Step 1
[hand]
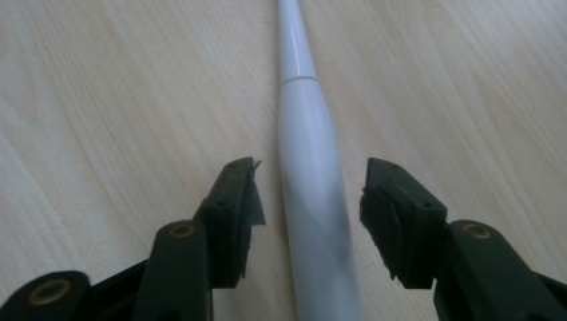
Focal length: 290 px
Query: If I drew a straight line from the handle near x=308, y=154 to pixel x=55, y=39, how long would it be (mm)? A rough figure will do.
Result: 124
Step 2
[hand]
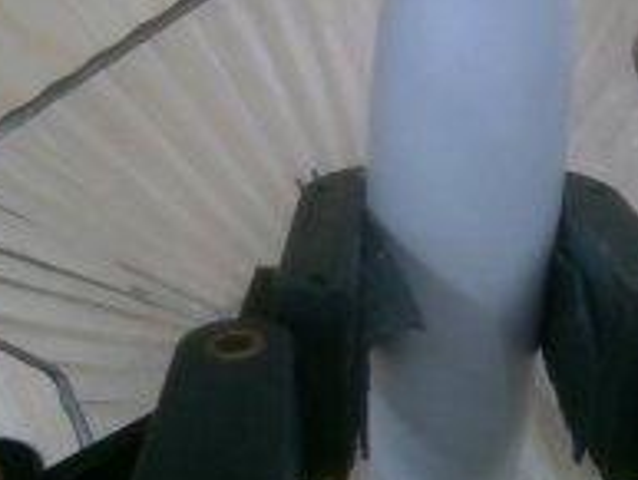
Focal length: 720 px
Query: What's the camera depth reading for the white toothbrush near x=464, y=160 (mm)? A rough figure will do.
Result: 79
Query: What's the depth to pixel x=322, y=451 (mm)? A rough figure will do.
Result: 78
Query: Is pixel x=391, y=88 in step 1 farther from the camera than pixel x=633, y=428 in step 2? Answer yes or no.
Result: yes
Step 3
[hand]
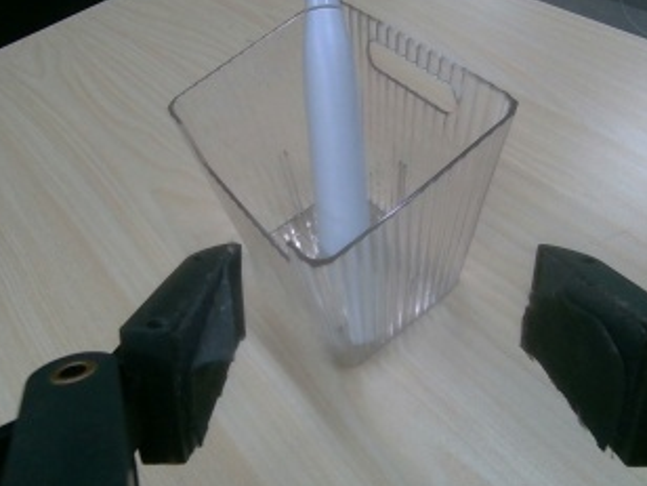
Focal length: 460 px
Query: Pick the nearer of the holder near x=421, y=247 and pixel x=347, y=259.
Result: pixel x=347, y=259
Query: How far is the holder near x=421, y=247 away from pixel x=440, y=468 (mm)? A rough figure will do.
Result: 102
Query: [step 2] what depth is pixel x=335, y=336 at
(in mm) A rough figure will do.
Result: 75
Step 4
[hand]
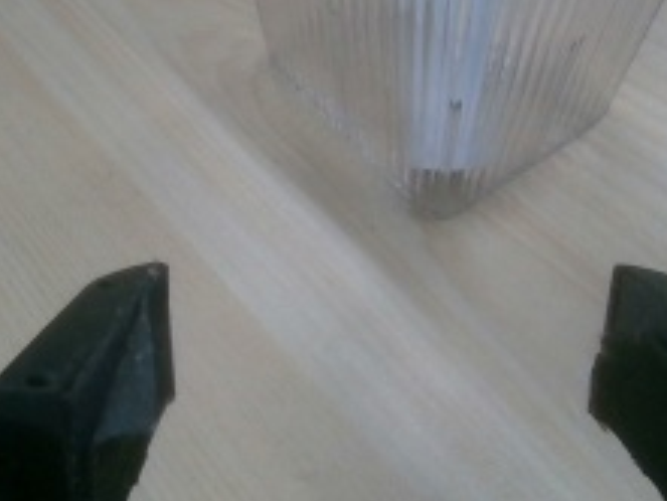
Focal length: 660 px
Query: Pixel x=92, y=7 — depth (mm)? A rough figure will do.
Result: 268
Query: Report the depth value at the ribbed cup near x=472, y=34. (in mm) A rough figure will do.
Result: 143
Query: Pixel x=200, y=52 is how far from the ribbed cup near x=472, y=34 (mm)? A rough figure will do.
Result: 138
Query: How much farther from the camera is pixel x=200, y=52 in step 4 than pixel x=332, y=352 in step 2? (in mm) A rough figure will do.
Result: 176
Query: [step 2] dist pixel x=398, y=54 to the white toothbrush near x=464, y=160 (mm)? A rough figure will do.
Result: 14
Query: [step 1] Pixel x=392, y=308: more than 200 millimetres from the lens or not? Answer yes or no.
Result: no
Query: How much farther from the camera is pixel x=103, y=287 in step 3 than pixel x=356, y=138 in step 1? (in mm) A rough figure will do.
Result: 131
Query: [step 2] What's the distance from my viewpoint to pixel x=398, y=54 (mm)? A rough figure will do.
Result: 79
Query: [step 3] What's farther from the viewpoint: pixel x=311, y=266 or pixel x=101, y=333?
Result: pixel x=101, y=333
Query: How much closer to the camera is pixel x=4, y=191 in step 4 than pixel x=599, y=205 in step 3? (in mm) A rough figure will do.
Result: 46
